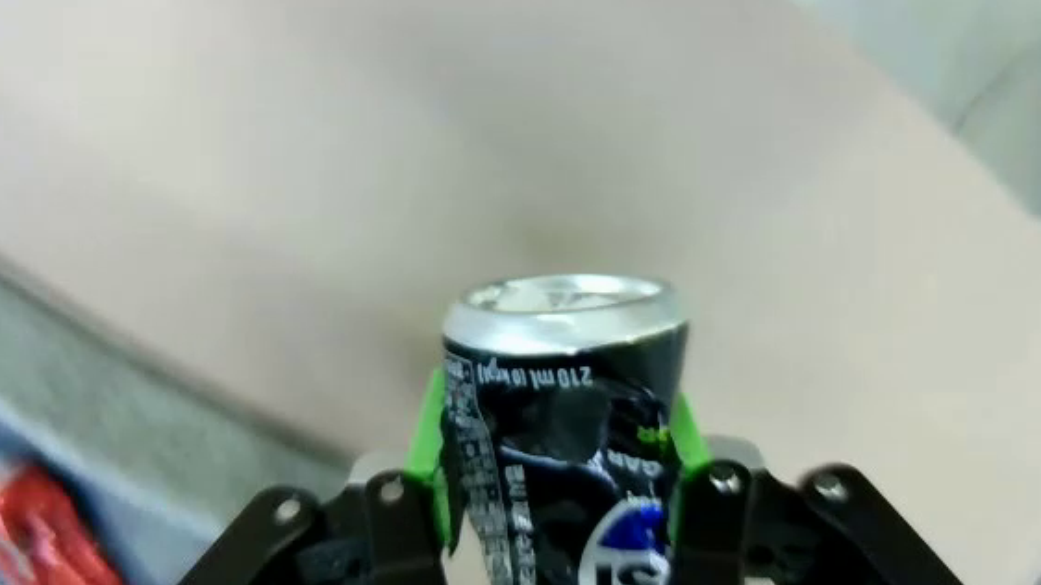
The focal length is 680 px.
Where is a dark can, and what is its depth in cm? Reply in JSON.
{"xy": [562, 363], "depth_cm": 11.3}
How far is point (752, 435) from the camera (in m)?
0.299
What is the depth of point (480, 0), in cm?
25.5
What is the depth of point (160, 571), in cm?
27.2
